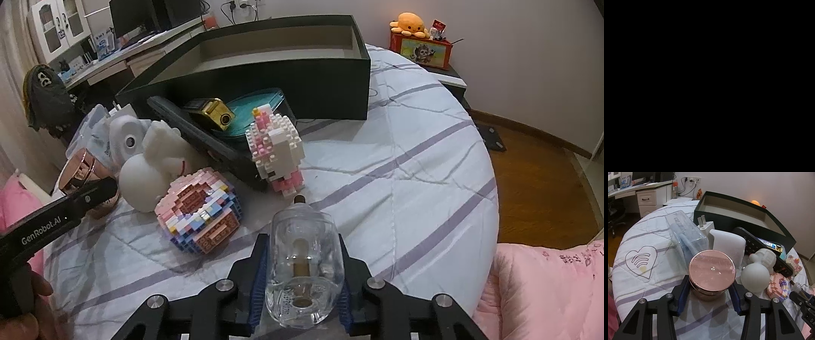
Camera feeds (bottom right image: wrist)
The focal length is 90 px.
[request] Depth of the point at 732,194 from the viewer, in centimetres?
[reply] The camera is 113.7 cm from the point at 732,194.
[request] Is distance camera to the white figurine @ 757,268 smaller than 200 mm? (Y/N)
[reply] Y
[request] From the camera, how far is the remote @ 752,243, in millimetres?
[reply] 143 mm.
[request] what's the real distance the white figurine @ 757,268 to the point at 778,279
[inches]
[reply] Around 2.2 in, point to point.
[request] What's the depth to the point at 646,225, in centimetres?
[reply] 17.6 cm, roughly.
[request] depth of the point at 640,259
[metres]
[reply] That's 0.117 m.
